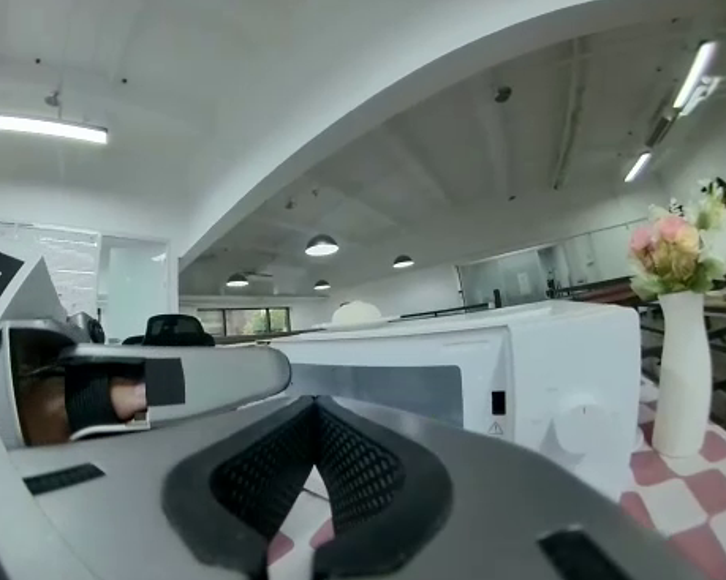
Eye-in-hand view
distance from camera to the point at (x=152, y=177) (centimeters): 231
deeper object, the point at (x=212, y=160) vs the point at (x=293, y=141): point at (x=212, y=160)
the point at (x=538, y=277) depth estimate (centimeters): 450
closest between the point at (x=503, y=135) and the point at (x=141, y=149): point at (x=141, y=149)
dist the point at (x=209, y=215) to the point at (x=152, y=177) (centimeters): 141
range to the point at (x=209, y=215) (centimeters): 218
